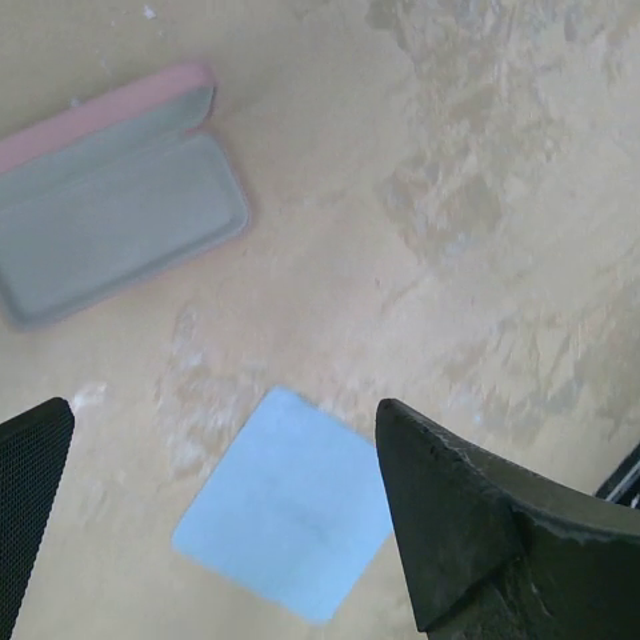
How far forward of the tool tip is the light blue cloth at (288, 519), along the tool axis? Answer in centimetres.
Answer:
6.4
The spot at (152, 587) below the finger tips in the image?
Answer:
yes
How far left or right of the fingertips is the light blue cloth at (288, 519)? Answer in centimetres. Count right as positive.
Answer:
3.5
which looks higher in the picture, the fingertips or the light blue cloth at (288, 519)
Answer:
the fingertips
